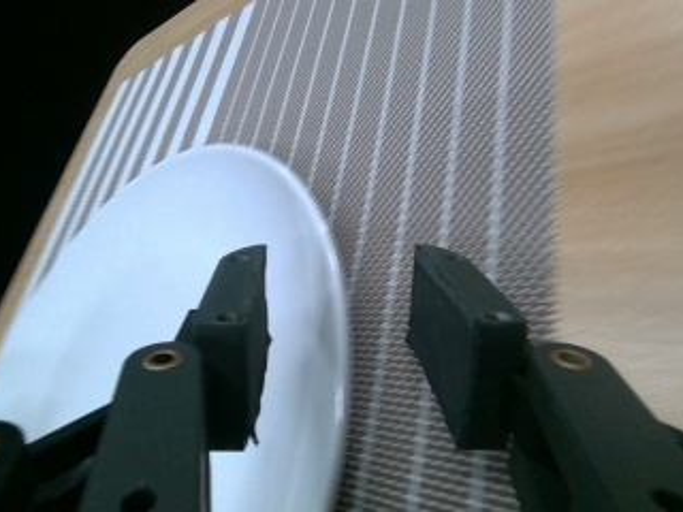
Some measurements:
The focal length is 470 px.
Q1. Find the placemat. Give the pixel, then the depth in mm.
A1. (447, 137), 135 mm

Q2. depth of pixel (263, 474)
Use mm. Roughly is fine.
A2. 119

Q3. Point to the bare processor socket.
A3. Bare processor socket not visible

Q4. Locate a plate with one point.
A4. (171, 265)

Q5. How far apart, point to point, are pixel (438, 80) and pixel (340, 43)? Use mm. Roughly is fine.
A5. 59

